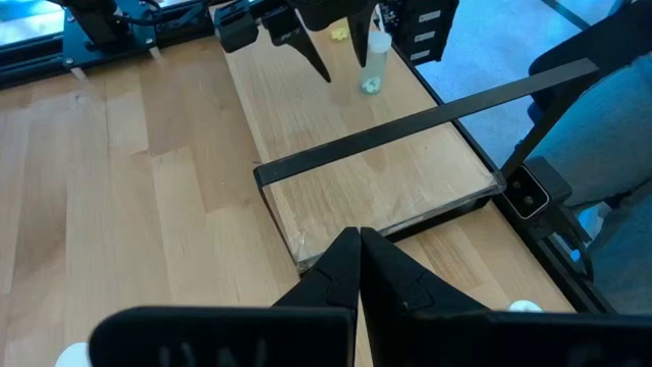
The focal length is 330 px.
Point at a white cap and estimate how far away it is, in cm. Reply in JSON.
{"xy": [379, 37], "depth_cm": 32.2}
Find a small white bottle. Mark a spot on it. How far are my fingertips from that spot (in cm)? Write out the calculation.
Where the fingertips would meet: at (359, 244), depth ~ 11.0 cm
Small white bottle: at (372, 76), depth ~ 35.1 cm
Ahead = object depth - fingertip depth = 35.1 - 11.0 = 24.1 cm
Right of the fingertips ~ 3.6 cm
Down from the fingertips ~ -13.6 cm
Total distance = sqrt(ahead**2 + right**2 + down**2) = sqrt(24.1**2 + 3.6**2 + (-13.6)**2) = 27.9 cm
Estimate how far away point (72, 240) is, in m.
0.335
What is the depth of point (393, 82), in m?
0.376
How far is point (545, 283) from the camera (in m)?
0.299
